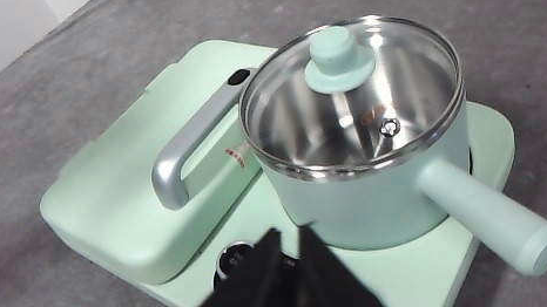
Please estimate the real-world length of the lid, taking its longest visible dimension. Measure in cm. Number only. 15.0
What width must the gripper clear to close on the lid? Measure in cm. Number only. 9.8
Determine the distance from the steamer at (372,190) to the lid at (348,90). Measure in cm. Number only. 7.0
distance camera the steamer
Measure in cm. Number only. 32.7
